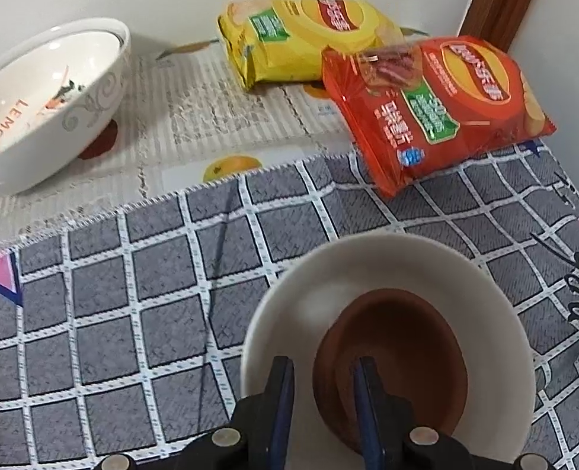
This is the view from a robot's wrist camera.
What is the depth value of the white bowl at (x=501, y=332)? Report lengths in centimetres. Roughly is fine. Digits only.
14
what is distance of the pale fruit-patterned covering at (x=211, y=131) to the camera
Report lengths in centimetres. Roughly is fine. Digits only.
27
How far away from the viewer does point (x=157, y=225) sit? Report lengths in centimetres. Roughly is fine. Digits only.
21
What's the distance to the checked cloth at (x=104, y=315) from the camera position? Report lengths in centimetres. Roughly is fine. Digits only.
19
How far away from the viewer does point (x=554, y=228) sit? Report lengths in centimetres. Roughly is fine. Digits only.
23
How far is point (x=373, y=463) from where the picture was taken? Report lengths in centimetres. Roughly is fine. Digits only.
7
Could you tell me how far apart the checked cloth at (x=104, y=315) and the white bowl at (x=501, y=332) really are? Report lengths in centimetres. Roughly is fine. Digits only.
21
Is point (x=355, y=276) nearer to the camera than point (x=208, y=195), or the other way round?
point (x=355, y=276)
